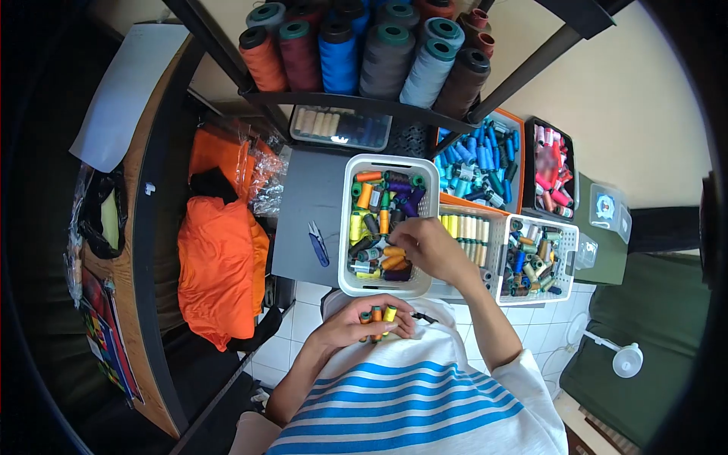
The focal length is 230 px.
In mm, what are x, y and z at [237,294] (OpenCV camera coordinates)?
(-391, 203, 642)

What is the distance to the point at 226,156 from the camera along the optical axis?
55.3 centimetres

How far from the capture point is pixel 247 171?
0.602 m

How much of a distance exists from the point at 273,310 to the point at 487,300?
911 millimetres

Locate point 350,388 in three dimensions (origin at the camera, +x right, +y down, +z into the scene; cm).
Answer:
(-1.4, 19.4, 23.8)

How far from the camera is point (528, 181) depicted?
17.56 inches

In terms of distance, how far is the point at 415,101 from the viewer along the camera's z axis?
0.788 feet

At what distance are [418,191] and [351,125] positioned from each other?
0.188 m

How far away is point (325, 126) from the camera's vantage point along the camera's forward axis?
1.397 ft

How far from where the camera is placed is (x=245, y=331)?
67.3 centimetres

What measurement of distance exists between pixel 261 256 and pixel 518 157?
80.8cm

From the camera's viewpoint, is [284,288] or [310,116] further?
[284,288]

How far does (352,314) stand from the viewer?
0.348m

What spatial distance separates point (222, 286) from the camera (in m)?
0.637

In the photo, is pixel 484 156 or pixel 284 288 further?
pixel 284 288

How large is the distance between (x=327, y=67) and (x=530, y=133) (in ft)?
1.633

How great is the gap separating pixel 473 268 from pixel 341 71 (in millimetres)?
314

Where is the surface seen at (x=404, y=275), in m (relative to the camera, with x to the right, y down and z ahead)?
(0.094, 0.100, 0.501)

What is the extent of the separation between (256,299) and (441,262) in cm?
62.7

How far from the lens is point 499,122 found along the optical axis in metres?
0.472
